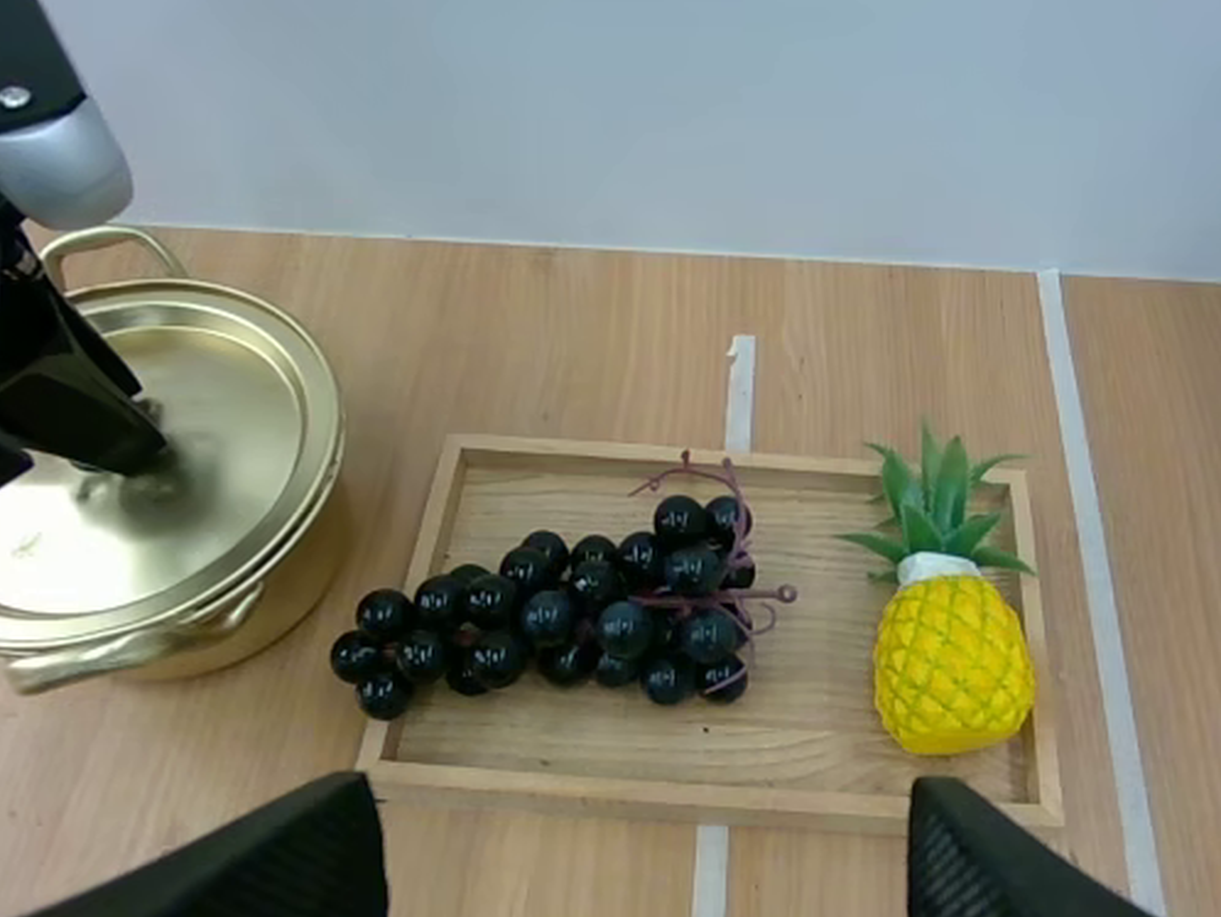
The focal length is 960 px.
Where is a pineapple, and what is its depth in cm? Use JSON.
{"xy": [954, 673], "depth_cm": 33.1}
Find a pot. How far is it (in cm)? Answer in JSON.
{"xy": [165, 574], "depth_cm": 33.6}
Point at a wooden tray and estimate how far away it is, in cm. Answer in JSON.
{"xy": [802, 753], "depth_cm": 37.4}
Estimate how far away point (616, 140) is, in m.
0.46
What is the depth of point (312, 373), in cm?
37.8
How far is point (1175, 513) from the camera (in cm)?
44.4
